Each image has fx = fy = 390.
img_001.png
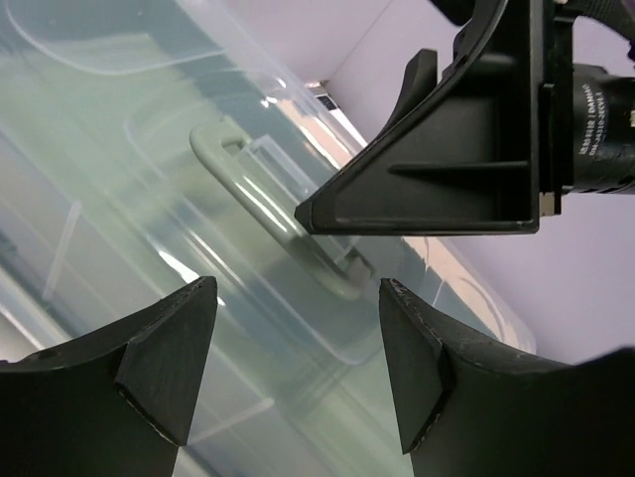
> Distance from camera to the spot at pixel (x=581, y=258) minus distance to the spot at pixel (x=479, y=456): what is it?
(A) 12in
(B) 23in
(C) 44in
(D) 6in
B
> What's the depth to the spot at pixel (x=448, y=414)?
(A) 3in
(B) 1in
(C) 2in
A
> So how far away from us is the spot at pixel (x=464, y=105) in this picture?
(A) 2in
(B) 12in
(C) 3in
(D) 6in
D
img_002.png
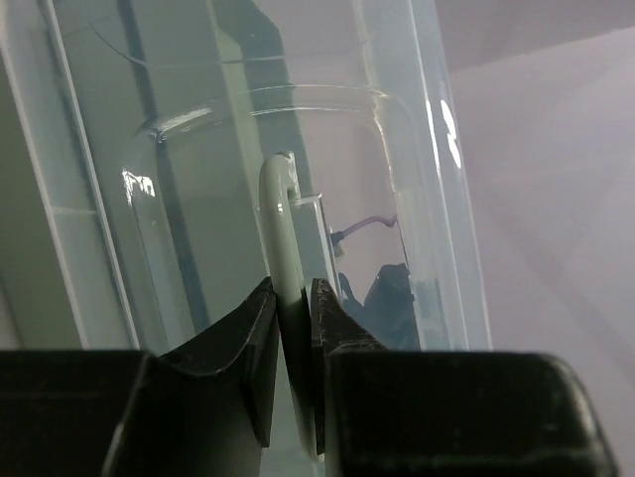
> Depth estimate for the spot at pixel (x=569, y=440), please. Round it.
1in
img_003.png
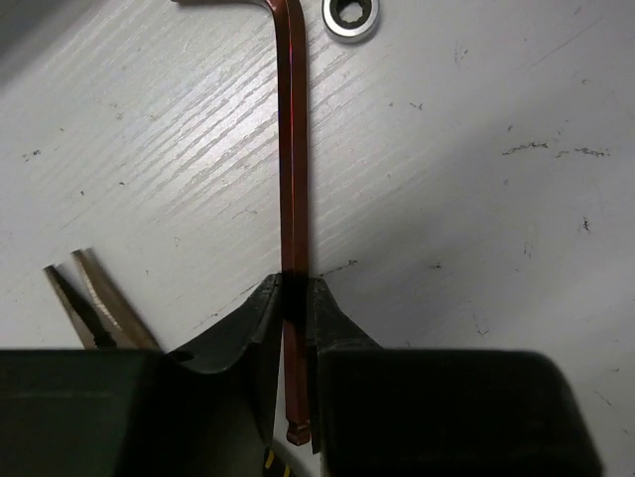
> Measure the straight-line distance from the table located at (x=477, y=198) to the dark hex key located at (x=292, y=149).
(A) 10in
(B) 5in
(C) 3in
C
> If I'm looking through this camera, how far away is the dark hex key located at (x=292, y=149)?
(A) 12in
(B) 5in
B
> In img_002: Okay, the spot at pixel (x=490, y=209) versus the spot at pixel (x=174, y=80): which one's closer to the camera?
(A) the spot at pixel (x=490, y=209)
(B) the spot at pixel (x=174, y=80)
B
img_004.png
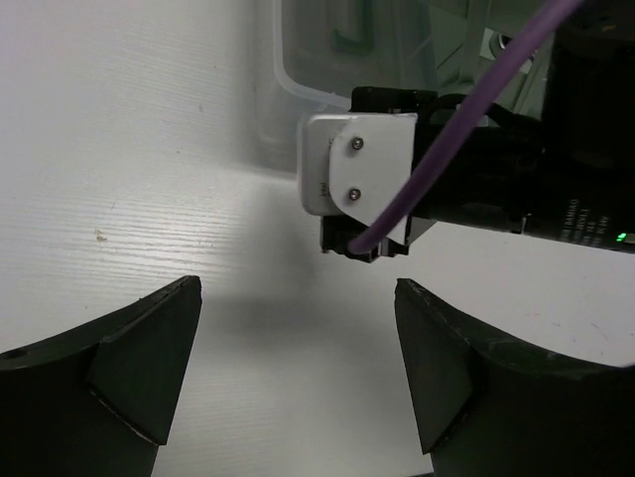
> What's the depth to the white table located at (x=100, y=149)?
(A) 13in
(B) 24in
A
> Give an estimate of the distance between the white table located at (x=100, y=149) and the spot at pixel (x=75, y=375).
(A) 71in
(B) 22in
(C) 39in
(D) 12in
D
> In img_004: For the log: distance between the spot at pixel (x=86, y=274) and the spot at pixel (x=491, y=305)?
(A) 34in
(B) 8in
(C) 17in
C
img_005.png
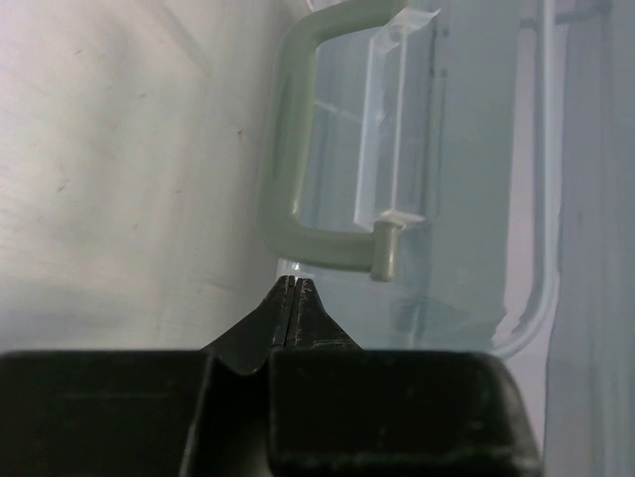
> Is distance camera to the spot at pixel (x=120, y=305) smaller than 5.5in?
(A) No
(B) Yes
A
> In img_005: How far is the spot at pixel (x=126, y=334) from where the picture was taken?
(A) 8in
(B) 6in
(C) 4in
A
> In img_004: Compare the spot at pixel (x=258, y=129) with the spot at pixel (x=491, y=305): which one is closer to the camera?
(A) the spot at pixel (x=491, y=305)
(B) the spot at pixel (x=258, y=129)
B
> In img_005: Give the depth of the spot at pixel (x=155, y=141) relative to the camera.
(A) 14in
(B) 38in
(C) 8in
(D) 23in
C
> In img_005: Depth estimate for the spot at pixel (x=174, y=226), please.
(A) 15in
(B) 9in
B
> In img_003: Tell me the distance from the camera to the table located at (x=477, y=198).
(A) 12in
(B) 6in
B
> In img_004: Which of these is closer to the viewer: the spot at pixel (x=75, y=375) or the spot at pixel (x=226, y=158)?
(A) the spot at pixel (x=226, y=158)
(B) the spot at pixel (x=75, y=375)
B
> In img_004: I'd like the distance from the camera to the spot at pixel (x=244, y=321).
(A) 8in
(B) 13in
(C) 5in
B
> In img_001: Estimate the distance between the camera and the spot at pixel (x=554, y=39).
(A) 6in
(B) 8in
A
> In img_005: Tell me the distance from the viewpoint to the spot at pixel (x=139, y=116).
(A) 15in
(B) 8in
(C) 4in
B
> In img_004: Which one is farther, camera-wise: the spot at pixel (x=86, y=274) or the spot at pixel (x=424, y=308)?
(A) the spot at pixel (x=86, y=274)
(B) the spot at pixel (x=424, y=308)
A
